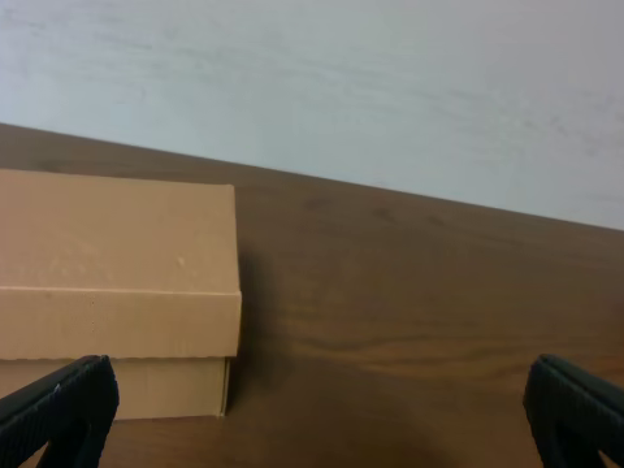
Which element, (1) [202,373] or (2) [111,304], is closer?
(2) [111,304]

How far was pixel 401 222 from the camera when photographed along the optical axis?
0.542 metres

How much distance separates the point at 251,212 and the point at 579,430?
44.4 cm

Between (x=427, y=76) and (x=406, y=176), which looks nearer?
(x=427, y=76)

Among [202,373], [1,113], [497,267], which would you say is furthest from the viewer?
[1,113]

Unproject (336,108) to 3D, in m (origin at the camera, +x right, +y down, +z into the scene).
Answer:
(0.033, -0.171, 0.574)

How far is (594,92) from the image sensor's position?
0.544m

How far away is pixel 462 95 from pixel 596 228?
0.981ft

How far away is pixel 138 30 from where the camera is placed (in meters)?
0.538

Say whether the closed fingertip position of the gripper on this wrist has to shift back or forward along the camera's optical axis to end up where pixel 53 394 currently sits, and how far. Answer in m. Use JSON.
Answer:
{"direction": "back", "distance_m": 0.020}

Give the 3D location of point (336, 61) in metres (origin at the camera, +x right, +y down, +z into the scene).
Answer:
(0.031, -0.223, 0.543)

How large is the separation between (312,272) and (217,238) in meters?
0.177

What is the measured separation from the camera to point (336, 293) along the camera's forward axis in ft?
1.300

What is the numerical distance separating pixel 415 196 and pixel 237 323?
1.488ft

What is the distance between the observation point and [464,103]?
1.839 ft

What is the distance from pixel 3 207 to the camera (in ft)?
0.814

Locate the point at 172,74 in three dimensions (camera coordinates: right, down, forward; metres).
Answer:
(-0.187, -0.213, 0.564)

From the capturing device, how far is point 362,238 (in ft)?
1.608

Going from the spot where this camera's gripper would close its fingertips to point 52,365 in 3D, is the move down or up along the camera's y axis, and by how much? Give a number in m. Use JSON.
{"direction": "down", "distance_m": 0.036}

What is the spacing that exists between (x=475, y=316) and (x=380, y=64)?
0.337m

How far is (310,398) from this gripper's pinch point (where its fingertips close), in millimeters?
212

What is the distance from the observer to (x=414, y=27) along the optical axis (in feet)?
1.700

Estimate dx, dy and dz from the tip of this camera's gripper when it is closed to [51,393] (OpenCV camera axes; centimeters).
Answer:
(-4.7, -0.6, -2.0)

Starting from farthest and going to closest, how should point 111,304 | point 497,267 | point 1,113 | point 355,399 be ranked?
point 1,113 → point 497,267 → point 355,399 → point 111,304

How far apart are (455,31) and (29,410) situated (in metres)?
0.575

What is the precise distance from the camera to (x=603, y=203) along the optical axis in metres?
0.620

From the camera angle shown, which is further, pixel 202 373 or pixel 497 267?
pixel 497 267
